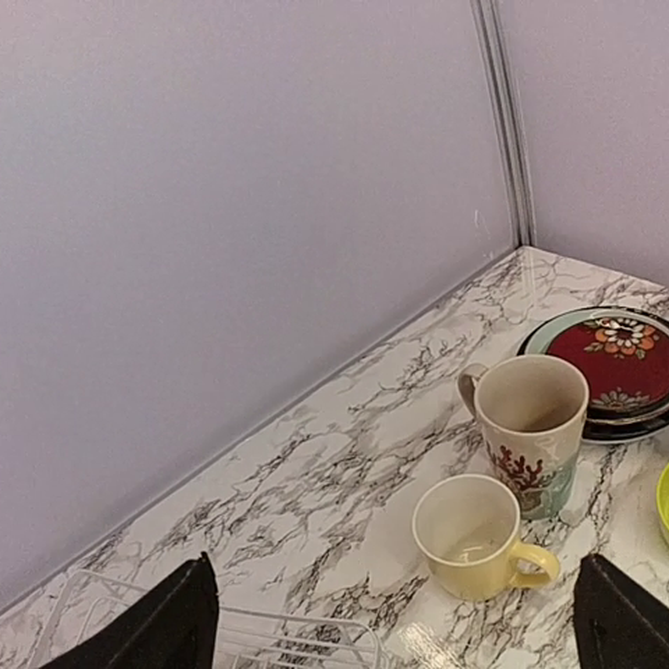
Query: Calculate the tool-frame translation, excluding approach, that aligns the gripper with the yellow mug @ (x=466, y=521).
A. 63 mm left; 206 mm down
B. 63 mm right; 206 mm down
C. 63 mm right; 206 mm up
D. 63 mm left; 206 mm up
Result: B. 63 mm right; 206 mm down
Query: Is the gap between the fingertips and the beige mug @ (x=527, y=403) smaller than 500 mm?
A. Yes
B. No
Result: A. Yes
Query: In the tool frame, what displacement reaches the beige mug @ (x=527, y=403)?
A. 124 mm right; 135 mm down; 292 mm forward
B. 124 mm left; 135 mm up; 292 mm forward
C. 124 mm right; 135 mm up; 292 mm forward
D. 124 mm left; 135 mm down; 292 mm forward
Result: A. 124 mm right; 135 mm down; 292 mm forward
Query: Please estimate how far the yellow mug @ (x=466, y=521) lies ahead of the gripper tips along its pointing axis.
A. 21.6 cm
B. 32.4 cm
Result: A. 21.6 cm
